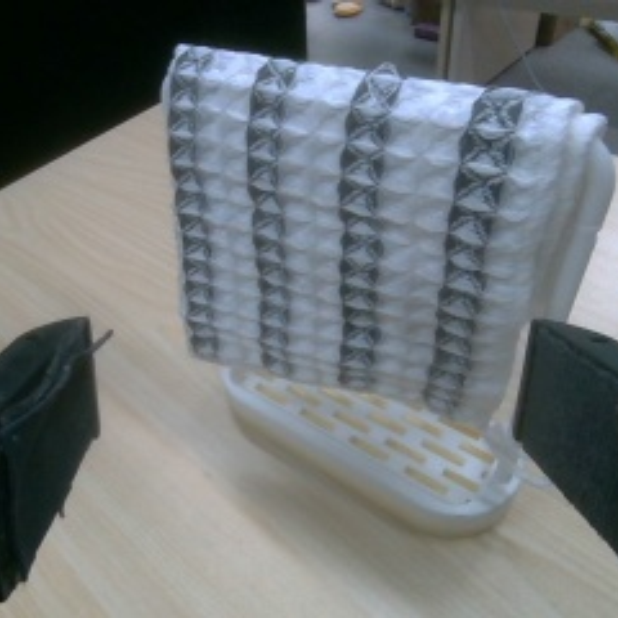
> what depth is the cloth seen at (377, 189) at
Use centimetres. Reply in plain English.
The camera is 17cm from the cloth seen at (377, 189).
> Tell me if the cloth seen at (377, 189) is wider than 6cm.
Yes
